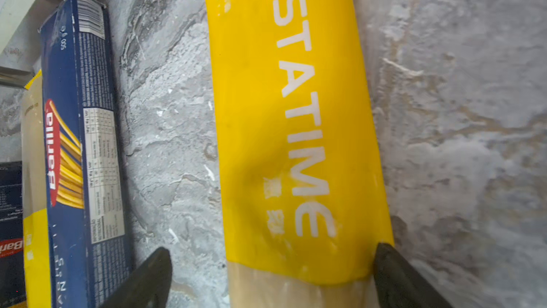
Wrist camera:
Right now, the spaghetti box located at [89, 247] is 149 millimeters from the gripper tips.
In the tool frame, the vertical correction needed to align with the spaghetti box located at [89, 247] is 64 millimeters down.
